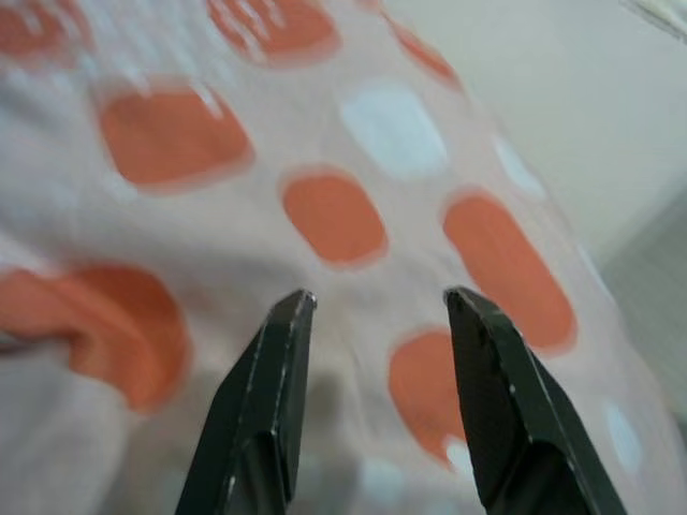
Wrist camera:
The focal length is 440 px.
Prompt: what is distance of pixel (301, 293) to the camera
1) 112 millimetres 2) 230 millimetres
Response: 1)

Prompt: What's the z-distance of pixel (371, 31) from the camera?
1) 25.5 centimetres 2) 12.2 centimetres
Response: 1)

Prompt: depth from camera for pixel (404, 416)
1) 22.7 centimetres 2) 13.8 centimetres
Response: 2)

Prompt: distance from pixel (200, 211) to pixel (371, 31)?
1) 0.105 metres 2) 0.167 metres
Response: 2)

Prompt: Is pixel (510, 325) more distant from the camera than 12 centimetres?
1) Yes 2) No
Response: 2)

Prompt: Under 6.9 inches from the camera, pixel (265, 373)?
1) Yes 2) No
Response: 1)

